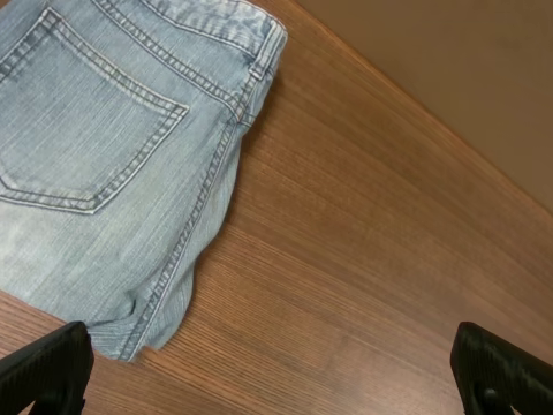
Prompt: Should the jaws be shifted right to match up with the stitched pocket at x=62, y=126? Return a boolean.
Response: false

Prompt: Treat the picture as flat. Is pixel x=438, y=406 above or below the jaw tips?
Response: In the picture, pixel x=438, y=406 is below the jaw tips.

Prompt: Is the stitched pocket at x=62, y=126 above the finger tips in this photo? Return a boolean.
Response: True.

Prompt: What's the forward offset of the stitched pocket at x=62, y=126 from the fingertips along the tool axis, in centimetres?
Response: Estimated 20.7 cm.

